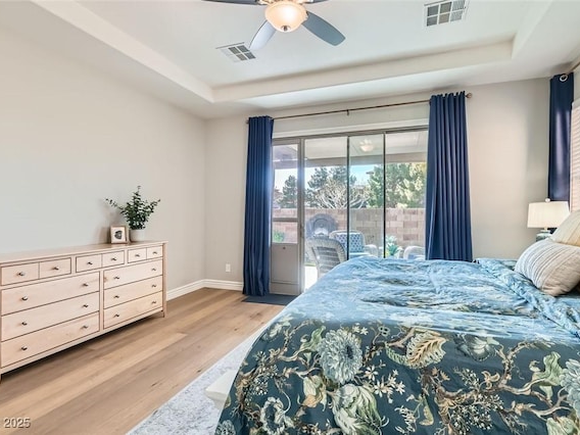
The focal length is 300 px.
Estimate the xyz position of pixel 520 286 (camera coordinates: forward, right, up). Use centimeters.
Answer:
(159, 123, -37)

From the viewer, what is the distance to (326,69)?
12.0 ft

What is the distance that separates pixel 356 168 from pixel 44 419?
12.9 feet

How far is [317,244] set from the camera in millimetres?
4482

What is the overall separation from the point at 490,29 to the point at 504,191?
1.79 meters

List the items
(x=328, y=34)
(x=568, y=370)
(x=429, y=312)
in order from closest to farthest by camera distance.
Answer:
(x=568, y=370), (x=429, y=312), (x=328, y=34)

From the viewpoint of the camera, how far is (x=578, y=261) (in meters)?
1.45

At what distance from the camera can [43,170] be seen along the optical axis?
9.42 feet

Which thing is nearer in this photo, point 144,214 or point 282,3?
point 282,3

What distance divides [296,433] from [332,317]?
17.1 inches

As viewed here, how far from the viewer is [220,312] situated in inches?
147

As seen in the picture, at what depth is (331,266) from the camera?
4.39 meters

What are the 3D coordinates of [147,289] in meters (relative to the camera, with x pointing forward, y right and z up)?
(3.38, -1.56, -0.79)

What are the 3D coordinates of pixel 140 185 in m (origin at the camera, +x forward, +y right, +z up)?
(3.90, -1.88, 0.41)

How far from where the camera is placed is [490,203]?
3620 millimetres

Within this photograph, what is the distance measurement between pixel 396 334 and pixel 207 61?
3519 mm

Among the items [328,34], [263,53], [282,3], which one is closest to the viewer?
[282,3]

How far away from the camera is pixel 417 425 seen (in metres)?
1.00

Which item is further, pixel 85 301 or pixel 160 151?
pixel 160 151

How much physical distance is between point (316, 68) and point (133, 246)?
289 cm

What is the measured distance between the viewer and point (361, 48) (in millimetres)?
3183

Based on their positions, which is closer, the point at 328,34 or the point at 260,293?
the point at 328,34

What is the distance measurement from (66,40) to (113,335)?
2.77 m
